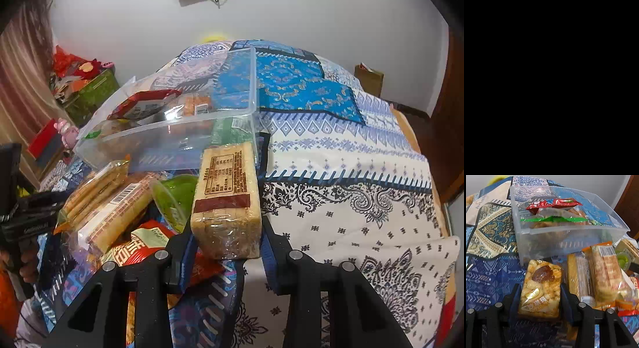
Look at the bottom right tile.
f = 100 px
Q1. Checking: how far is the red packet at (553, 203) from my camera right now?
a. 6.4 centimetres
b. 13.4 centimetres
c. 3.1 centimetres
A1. b

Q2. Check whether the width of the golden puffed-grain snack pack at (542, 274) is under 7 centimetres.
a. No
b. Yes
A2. b

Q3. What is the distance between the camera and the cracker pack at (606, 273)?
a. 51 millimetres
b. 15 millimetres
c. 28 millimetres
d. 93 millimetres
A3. d

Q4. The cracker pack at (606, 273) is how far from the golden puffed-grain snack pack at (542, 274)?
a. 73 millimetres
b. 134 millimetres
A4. a

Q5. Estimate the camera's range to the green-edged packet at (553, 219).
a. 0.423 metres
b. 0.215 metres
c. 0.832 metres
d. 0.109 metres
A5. d

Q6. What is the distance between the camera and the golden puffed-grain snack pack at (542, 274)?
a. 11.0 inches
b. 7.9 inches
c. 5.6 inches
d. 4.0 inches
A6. d

